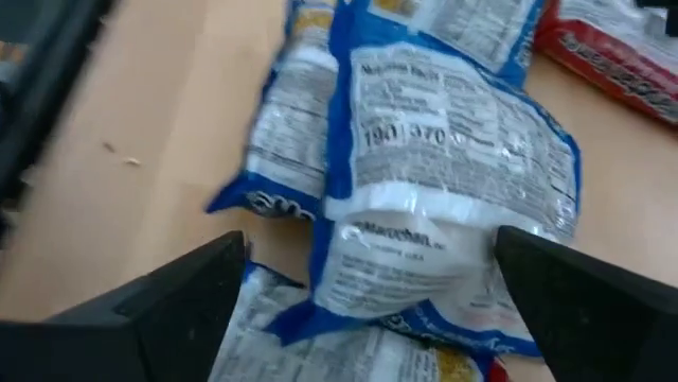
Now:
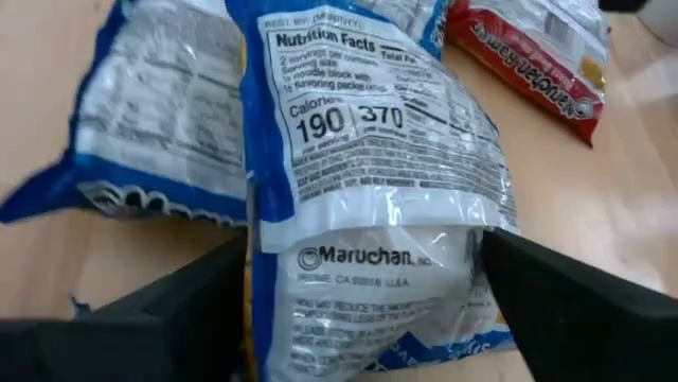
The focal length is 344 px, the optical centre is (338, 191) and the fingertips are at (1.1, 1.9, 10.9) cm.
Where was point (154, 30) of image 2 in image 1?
[296, 85]
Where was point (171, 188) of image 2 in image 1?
[302, 198]
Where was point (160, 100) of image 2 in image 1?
[299, 136]
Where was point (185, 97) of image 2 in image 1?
[315, 133]
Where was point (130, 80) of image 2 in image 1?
[281, 121]
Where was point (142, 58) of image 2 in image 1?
[288, 106]
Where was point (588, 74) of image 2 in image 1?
out of view
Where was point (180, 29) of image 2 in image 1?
[314, 84]
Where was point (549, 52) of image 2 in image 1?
[648, 56]
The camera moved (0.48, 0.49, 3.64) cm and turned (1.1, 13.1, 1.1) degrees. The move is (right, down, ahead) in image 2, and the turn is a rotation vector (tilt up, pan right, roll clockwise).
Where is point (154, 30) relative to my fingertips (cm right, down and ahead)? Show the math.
Same point in image 1: (296, 85)
Lens distortion: small
With the camera's turn undone = (296, 85) rotated by (-1.1, -13.1, -1.1) degrees = (211, 88)
Parallax in y = 88 − 30 = 58 px
Pixels from centre = 88 − 191 = -103 px
Depth = (focal length × move down − pixels from centre × move ahead) / parallax = (344 × 0.49 − (-103) × 3.64) / 58 = (168.56 − (-374.92)) / 58 = 543.48 / 58 = 9.4 cm
Right of the camera = (x − centre x) × depth / focal length = (154 − 338) × 9.4 / 344 = -5.0 cm
Down from the camera = (y − centre y) × depth / focal length = (30 − 191) × 9.4 / 344 = -4.4 cm
From the fingertips = (right, down, depth) − fingertips = (-5.0, -4.4, 9.4) − (1.1, 1.9, 10.9) = (-6.1, -6.3, -1.5) cm
Would the fingertips close on that exact spot? no
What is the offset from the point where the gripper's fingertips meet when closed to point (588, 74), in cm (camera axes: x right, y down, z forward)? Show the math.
Same point in image 1: out of view, so can't triangulate
Depth ≈ 22.5 cm
Right of the camera ≈ 16.6 cm
Down from the camera ≈ -7.7 cm
From the fingertips = (right, down, depth) − fingertips = (16.6, -7.7, 22.5) − (1.1, 1.9, 10.9) = (15.5, -9.6, 11.6) cm
Would the fingertips close on that exact spot? no
